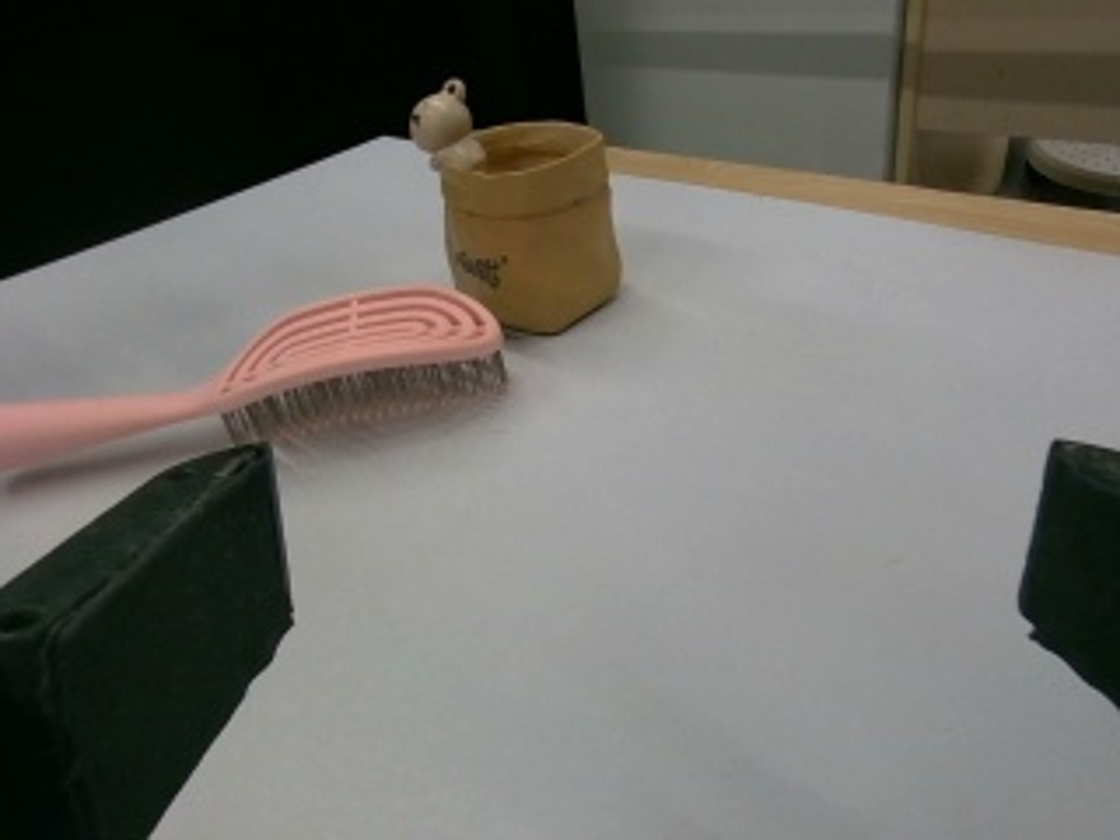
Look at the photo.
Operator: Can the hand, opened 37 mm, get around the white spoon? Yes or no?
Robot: I don't see the white spoon anywhere in the frame.
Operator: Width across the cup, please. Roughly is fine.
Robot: About 77 mm across.
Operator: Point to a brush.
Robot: x=246, y=390
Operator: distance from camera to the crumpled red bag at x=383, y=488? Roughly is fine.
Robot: I'd need a view that shows the crumpled red bag, and this one doesn't.
